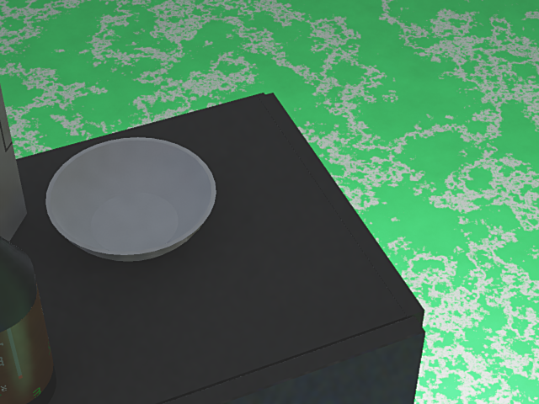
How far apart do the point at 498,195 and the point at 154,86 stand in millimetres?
568

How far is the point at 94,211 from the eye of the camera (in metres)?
0.759

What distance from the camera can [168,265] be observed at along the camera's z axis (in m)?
0.730

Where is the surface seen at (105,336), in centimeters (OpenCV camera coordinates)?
(-10.1, 8.3, 68.8)

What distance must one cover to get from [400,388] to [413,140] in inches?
39.06

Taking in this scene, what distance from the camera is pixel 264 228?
2.476 ft

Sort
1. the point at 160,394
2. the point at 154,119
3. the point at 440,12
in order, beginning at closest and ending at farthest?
1. the point at 160,394
2. the point at 154,119
3. the point at 440,12

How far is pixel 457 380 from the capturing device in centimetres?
136.5

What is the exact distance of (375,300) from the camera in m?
0.710

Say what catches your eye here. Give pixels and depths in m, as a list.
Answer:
- bowl [130,198]: 0.769 m

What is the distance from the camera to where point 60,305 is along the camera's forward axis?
705 millimetres

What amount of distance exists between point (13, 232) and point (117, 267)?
78 mm

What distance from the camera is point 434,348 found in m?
1.401

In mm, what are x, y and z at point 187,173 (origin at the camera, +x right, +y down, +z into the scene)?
(-56, -19, 763)

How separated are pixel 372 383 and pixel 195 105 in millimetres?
1082

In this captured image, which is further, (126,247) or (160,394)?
(126,247)

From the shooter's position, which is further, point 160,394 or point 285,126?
point 285,126

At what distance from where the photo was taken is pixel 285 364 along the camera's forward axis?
67.3cm
